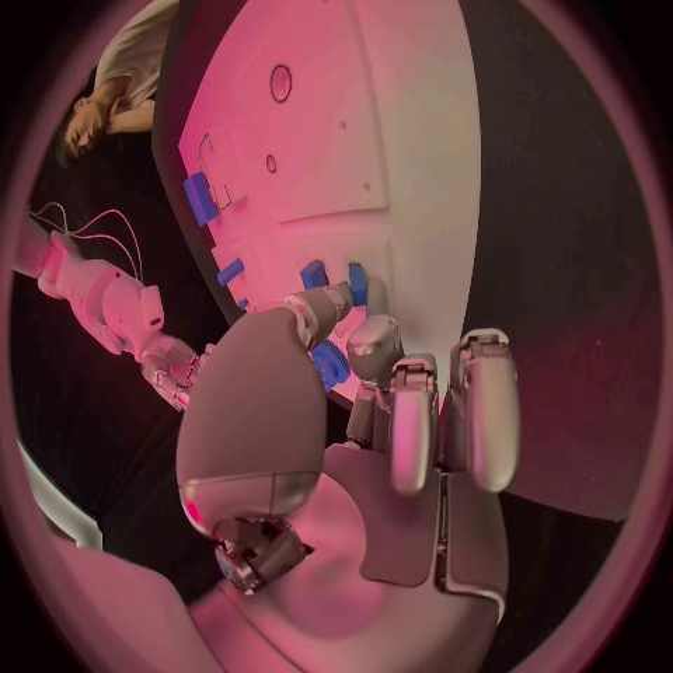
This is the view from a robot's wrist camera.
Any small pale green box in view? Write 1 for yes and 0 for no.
0
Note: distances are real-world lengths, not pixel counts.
Please determine how far apart the point at (440,194) and the point at (391,126) are.
0.038m.
Find the board and give the pixel. Not visible? Then just say missing.
(408,140)
If I'm looking through this camera, how far away is the point at (283,293)?
0.233m.
